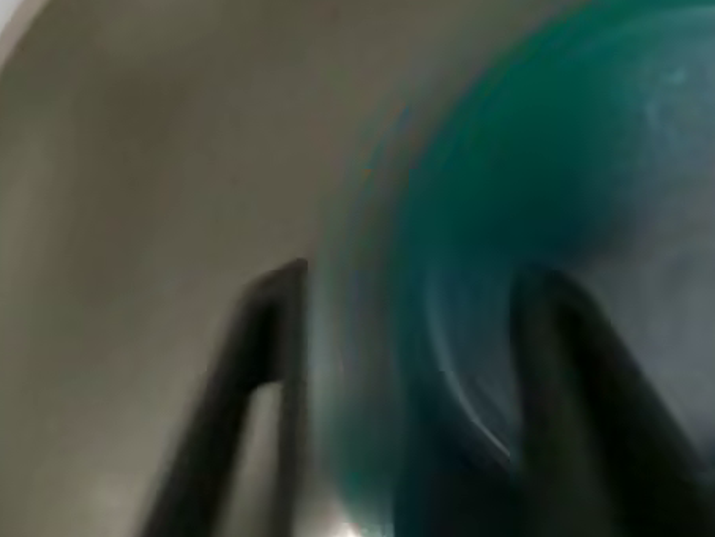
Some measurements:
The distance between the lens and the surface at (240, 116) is 0.202 m.
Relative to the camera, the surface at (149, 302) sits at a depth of 0.205 m.
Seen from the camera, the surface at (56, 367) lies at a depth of 0.201 m.
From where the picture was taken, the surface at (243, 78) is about 0.200 m away.
